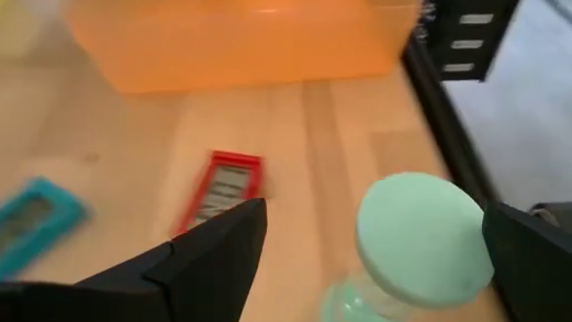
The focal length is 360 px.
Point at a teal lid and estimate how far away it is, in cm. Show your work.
Location: (421, 246)
Opposite edges: (409, 173), (433, 307)
Span in the image = √((433 − 409)² + (307 − 173)²) = 136 px
Physical span ≈ 4.3 cm
Depth = focal length × physical span / span in the image = 360 × 4.3 / 136 = 11.4 cm
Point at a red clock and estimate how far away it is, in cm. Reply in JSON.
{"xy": [231, 181], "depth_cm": 21.7}
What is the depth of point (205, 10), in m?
0.37
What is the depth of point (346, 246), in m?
0.21
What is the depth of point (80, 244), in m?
0.20
